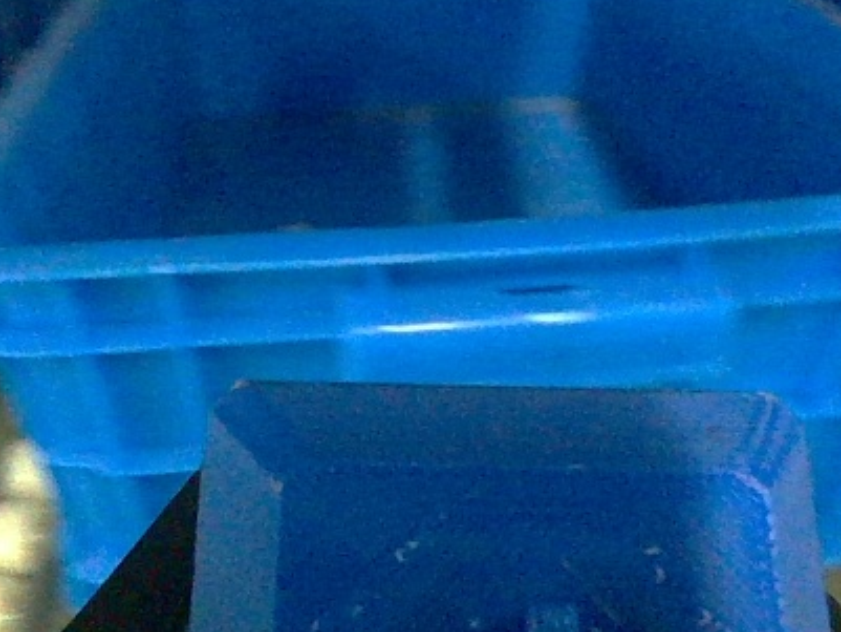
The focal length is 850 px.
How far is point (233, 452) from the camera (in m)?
0.063
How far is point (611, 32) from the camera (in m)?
0.563
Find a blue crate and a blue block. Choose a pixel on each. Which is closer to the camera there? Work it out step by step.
Blue crate: pixel (516, 133), depth ≈ 59.3 cm
Blue block: pixel (441, 563), depth ≈ 5.9 cm
Compare the depths: 5.9 < 59.3
Closer: blue block
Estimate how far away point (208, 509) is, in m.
0.066
